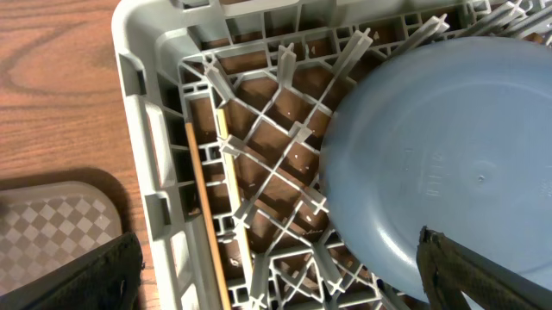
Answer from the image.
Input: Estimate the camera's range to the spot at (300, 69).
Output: 27.8 cm
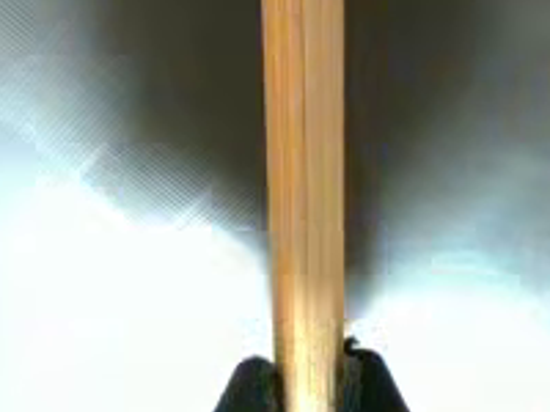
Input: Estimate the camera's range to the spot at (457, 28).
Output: 9.2 cm
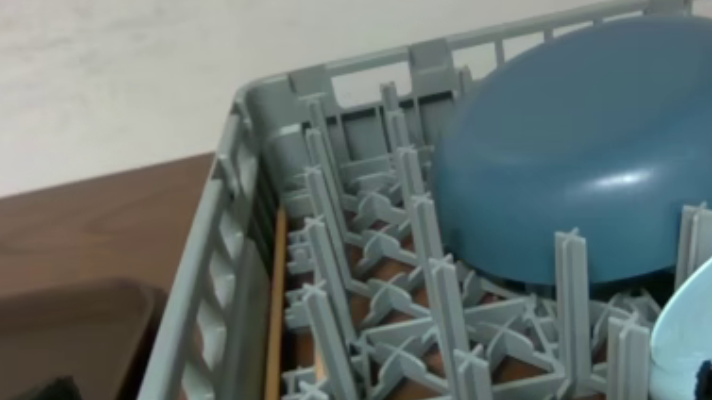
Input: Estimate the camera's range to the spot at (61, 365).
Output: 38.3 cm
